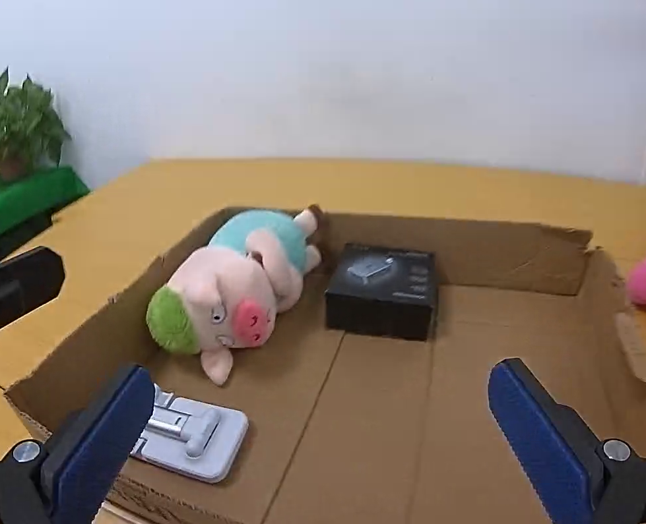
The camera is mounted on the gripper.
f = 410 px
1. If I'm looking through this camera, how far away is the spot at (289, 517) (cm)?
Around 22.7 centimetres.
2. What's the distance to the spot at (9, 374) from the camera position (cm)?
33.1 centimetres from the camera.
3. Depth to the spot at (227, 385), please. Measure in cm.
Close to 33.2 centimetres.
4. Does the camera see the spot at (376, 469) at a greater distance than the spot at (467, 258)?
No.
5. depth of the spot at (528, 97)
Measure in cm.
Looks like 74.4 centimetres.
